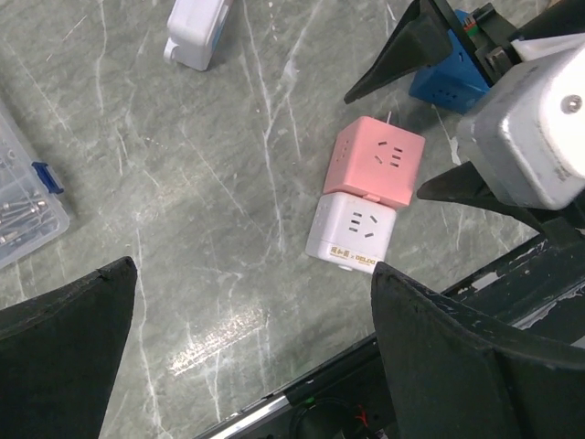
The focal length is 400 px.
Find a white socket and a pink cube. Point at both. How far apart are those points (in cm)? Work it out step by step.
White socket: at (349, 237), depth ≈ 32.1 cm
Pink cube: at (377, 155), depth ≈ 31.5 cm
Gap across the image ≈ 6.9 cm
Depth gap = 32.1 − 31.5 = 0.6 cm
Straight-line distance = √(gap across the image² + depth gap²) = √(6.9² + 0.6²) = 6.9 cm
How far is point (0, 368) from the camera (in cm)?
7.4
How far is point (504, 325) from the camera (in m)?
0.089
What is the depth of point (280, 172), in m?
0.369
